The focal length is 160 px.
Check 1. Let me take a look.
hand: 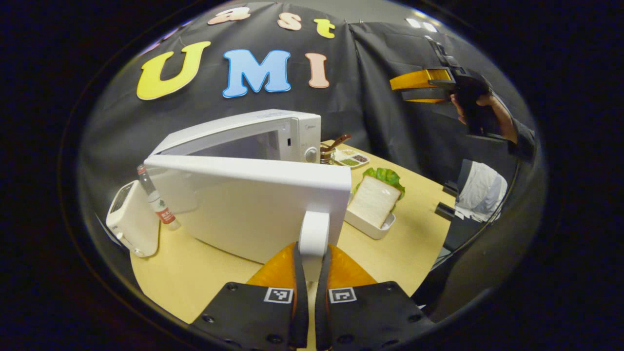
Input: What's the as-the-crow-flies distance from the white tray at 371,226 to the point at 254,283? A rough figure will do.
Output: 13 in
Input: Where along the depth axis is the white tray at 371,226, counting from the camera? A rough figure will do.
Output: 14 in
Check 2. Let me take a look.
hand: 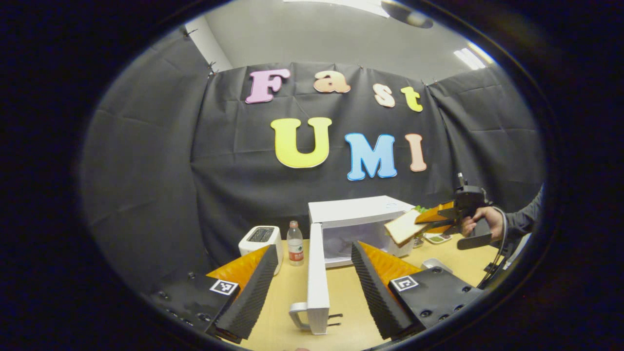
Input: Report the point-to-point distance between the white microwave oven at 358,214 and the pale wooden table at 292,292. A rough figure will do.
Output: 16 in
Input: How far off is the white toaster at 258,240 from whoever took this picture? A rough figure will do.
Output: 21 in
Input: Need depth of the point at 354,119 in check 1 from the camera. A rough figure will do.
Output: 40 in
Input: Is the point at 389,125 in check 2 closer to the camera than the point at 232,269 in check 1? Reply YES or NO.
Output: NO
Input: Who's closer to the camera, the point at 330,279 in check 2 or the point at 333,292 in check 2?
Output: the point at 333,292 in check 2
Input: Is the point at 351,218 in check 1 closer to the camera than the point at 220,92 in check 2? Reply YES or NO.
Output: YES
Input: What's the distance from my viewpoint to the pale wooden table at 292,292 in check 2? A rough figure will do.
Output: 16 in
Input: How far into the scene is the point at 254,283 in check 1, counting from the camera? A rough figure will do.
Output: 3 in
